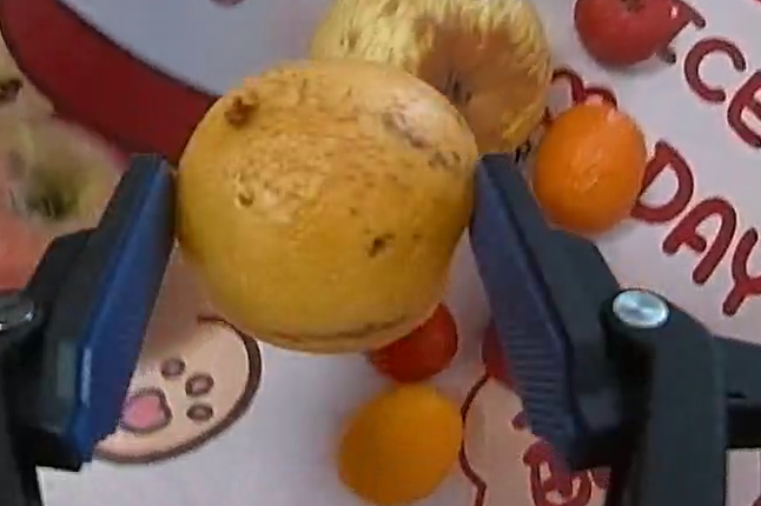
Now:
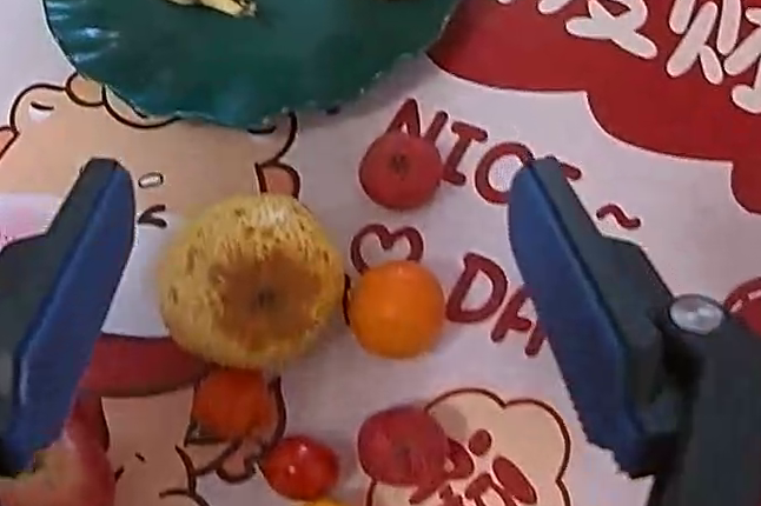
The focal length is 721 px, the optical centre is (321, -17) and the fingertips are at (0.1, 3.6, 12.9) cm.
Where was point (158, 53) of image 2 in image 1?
out of view
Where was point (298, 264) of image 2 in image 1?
[518, 57]
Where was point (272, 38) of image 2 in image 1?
out of view
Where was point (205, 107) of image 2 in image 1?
out of view
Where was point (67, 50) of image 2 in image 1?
out of view
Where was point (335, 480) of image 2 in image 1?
[445, 365]
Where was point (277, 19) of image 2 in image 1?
out of view
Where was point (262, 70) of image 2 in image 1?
out of view
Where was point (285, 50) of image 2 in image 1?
out of view
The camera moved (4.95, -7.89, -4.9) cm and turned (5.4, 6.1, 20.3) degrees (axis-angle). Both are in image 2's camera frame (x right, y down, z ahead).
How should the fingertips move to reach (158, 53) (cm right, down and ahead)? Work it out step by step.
Same point in image 1: out of view, so can't triangulate
Estimated depth ≈ 35.5 cm
Right of the camera ≈ -8.2 cm
Down from the camera ≈ 3.5 cm
Offset = (right, down, depth) − fingertips = (-8.2, 3.5, 35.5) − (0.1, 3.6, 12.9) = (-8.3, -0.1, 22.6) cm
Is that point where the fingertips would close? no
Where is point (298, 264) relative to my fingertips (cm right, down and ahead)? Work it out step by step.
Same point in image 1: (518, 57)
Lens distortion: too large to triangulate
Estimated depth ≈ 24.4 cm
Right of the camera ≈ -0.8 cm
Down from the camera ≈ 10.1 cm
Offset = (right, down, depth) − fingertips = (-0.8, 10.1, 24.4) − (0.1, 3.6, 12.9) = (-0.9, 6.5, 11.5) cm
Is that point where the fingertips would close? no
